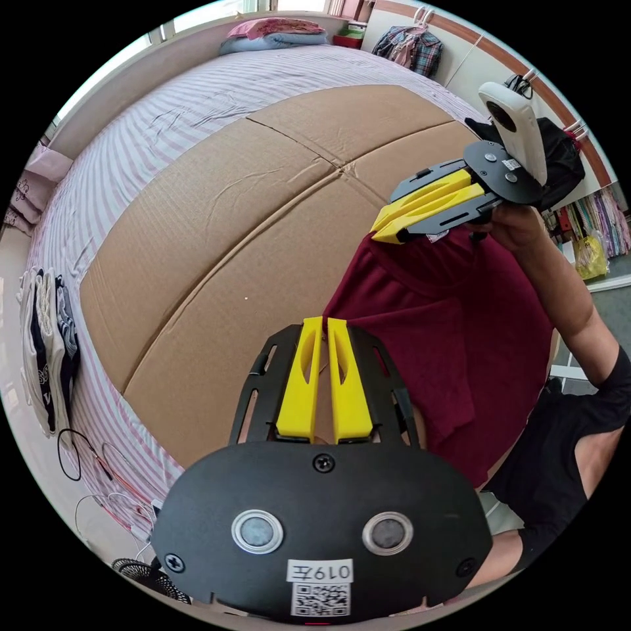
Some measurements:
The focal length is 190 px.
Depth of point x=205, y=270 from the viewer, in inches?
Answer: 12.0
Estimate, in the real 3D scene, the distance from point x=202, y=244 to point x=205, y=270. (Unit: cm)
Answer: 5.6
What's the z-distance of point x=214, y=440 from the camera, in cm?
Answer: 28.9
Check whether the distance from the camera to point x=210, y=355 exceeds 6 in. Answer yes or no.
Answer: Yes.
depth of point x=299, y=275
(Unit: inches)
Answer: 12.5
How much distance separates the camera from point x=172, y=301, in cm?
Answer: 29.5
